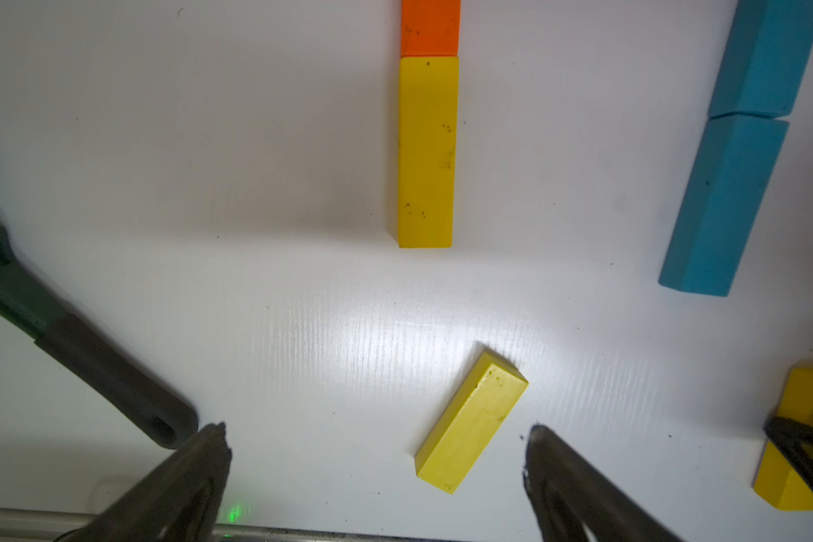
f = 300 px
### What's the remaining forward stroke to the orange bar at (430, 26)? Reply in plain English.
Still 121 millimeters.

### What's the remaining forward stroke to the loose yellow bar at (469, 422)? Reply in plain English.
68 millimeters along the approach axis.

### How would you describe where the yellow stem bar at (426, 153) is, relative to the fingers, on all three gripper axes? Reply in plain English.
Go 26 millimeters right, 67 millimeters up and 106 millimeters forward.

### Is the dark wrench within a radius of 310 millimeters around the gripper fingertips?
yes

### Sideways move to line up with the orange bar at (430, 26), please. Reply in plain English.
26 millimeters right, roughly.

### sideways offset the loose yellow bar at (469, 422) vs gripper
Reply in plain English.
My estimate is 58 millimeters right.

